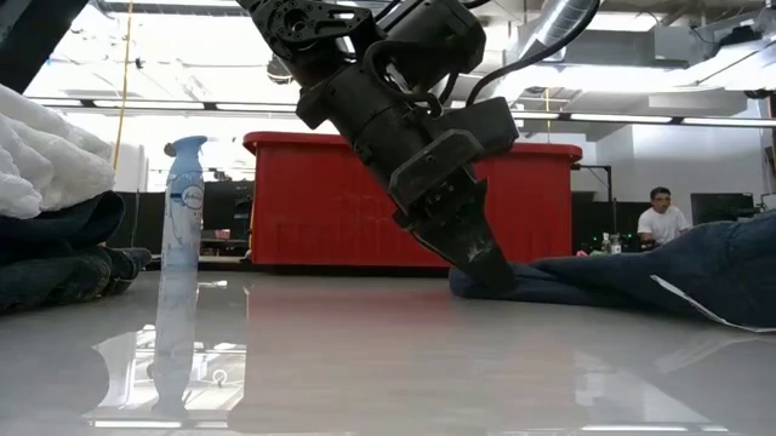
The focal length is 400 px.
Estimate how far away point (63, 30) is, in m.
0.386
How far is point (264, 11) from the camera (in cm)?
31.1
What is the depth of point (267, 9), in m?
0.311
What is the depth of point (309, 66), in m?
0.311
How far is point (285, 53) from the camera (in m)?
0.304
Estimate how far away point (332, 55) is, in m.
0.315
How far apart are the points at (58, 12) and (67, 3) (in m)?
0.012
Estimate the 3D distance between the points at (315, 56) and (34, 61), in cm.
29.4
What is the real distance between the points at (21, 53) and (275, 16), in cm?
26.0
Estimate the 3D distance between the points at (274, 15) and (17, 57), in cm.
26.2
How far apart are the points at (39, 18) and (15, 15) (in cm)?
1.6
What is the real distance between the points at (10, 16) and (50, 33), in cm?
2.9
